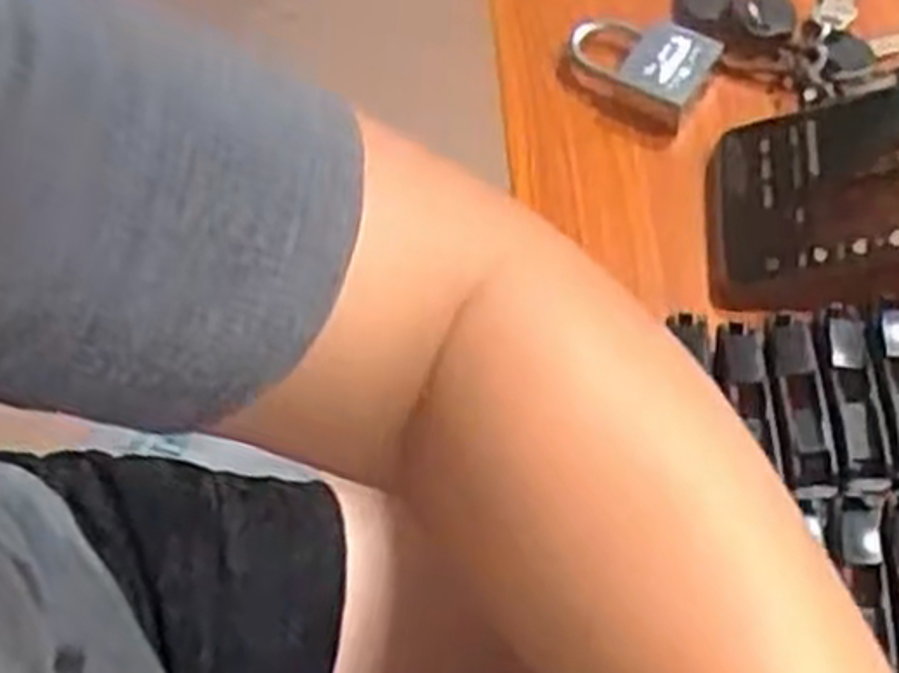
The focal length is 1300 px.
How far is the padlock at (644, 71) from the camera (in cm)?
54.0
